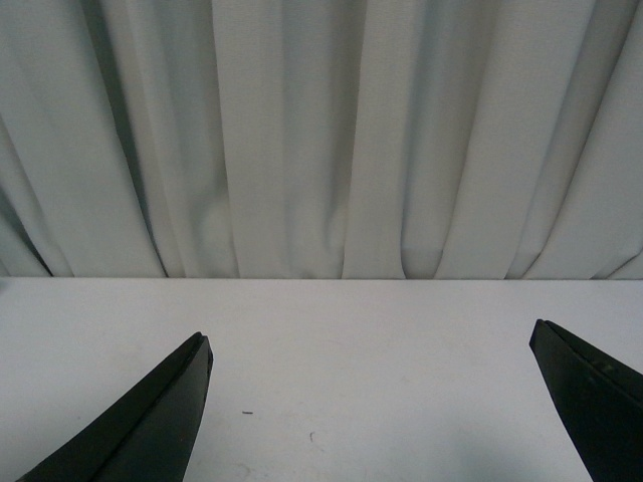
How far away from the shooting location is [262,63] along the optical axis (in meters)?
0.37

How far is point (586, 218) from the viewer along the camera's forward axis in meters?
0.48

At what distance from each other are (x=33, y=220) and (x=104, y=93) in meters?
0.21

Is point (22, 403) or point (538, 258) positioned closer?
point (22, 403)

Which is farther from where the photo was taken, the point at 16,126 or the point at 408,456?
the point at 16,126

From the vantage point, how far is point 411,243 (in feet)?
1.70

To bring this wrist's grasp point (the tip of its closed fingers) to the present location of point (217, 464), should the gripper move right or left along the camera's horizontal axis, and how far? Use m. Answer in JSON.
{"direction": "left", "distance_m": 0.096}

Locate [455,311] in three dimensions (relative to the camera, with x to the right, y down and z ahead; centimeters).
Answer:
(16.9, 8.4, 50.5)

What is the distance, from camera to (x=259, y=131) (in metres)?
0.41

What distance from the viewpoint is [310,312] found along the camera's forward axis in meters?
0.51

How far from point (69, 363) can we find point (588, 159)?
61.2cm

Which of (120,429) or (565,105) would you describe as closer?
(120,429)

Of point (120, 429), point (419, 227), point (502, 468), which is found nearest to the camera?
point (120, 429)

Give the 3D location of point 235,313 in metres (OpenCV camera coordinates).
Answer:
(-0.108, 0.086, 0.503)

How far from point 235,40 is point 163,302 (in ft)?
1.09

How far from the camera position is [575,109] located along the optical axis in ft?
1.36

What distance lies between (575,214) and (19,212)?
2.258 feet

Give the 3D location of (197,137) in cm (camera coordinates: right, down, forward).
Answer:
(-13.5, -11.8, 43.4)

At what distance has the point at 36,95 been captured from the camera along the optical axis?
0.40 meters

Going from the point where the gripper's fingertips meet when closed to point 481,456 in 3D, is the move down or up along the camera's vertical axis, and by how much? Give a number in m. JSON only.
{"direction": "down", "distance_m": 0.160}

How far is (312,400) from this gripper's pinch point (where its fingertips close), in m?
0.32

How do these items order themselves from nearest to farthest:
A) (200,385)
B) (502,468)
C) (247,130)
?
(200,385)
(502,468)
(247,130)

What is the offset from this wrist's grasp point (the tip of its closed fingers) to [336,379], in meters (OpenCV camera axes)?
(0.007, 0.116, 0.314)

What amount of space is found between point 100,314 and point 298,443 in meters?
0.31

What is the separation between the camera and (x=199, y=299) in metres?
0.53

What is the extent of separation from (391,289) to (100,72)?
421mm

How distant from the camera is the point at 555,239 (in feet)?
1.66
